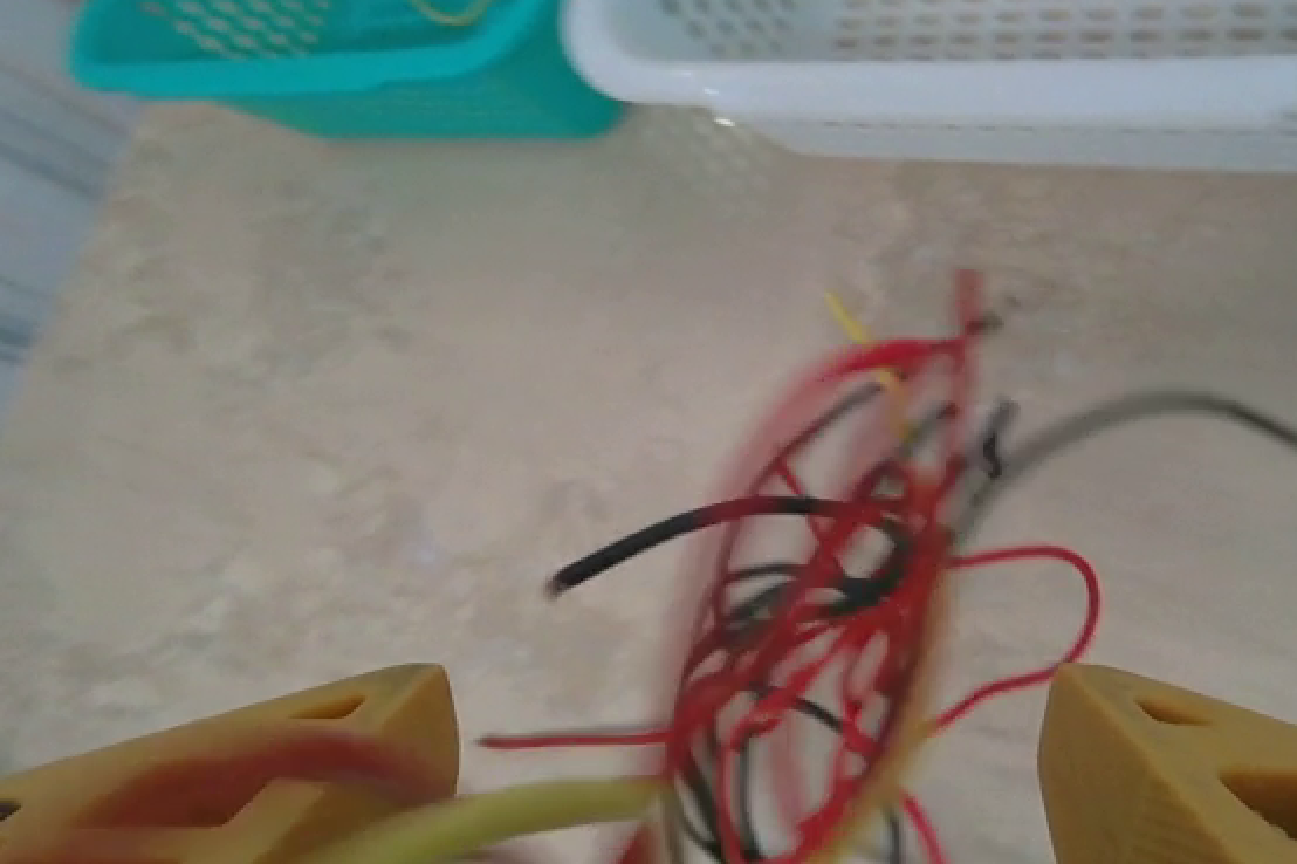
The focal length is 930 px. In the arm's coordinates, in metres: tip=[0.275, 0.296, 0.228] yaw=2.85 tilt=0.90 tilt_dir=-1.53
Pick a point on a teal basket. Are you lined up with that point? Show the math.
Teal basket: pixel (305, 85)
Spot straight below the gripper: (1020, 726)
Offset right in the picture ≈ -0.217 m
Offset up in the picture ≈ 0.217 m
Picture right, in the arm's axes = (cos(yaw), sin(yaw)) = (cos(2.85), sin(2.85)) = (-0.958, 0.287)
Picture up, in the arm's axes = (-sin(yaw), cos(yaw)) = (-0.287, -0.958)
Move = offset right * picture right + offset up * picture up = -0.217 * (-0.958, 0.287) + 0.217 * (-0.287, -0.958) = (0.146, -0.270) m
Goal = tip + move = (0.275, 0.296) + (0.146, -0.270) = (0.421, 0.026) m
Distance to move = sqrt(0.146^2 + (-0.270)^2) = 0.307 m
Lined up (within 0.02 m)? 0.307 >= 0.02, so no
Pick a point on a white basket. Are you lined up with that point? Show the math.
White basket: pixel (1033, 97)
Spot straight below the gripper: (1020, 726)
Offset right in the picture ≈ 0.031 m
Offset up in the picture ≈ 0.141 m
Picture right, in the arm's axes = (cos(yaw), sin(yaw)) = (cos(2.85), sin(2.85)) = (-0.958, 0.287)
Picture up, in the arm's axes = (-sin(yaw), cos(yaw)) = (-0.287, -0.958)
Move = offset right * picture right + offset up * picture up = 0.031 * (-0.958, 0.287) + 0.141 * (-0.287, -0.958) = (-0.070, -0.126) m
Goal = tip + move = (0.275, 0.296) + (-0.070, -0.126) = (0.205, 0.170) m
Distance to move = sqrt((-0.070)^2 + (-0.126)^2) = 0.144 m
Lined up (within 0.02 m)? 0.144 >= 0.02, so no
